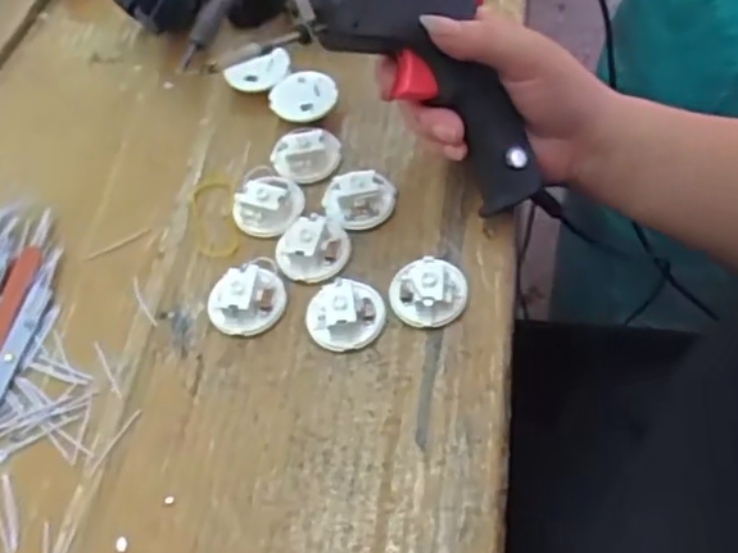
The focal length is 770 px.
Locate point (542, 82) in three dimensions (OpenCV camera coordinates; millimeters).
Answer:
(87, -97, 377)

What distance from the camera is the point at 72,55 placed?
52.7cm

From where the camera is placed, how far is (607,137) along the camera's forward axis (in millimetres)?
398

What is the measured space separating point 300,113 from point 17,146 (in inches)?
6.81

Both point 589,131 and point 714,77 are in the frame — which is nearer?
point 589,131

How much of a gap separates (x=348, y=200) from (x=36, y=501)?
0.670ft

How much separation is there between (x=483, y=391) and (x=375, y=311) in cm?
6.7

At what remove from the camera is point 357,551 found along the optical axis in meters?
0.339

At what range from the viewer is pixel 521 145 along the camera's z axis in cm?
39.6

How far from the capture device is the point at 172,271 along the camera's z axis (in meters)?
0.425

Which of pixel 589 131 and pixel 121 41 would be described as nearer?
pixel 589 131

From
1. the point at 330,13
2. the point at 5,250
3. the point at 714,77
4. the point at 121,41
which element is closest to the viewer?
the point at 330,13

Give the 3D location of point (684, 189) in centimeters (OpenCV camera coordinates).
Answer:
(17.3, -4.8, 40.9)

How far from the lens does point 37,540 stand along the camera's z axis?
360 mm

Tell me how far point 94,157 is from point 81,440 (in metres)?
0.179

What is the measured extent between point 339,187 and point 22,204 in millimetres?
176

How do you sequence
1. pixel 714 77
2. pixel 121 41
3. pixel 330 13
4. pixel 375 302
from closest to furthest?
pixel 330 13 < pixel 375 302 < pixel 121 41 < pixel 714 77

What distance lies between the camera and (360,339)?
0.385 metres

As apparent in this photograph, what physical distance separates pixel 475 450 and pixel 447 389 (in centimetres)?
3.3

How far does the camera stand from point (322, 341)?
1.275 feet

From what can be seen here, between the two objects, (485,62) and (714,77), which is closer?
(485,62)

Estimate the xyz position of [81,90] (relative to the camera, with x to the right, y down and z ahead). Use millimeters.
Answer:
(-182, -119, 511)

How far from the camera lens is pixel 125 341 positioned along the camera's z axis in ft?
1.339
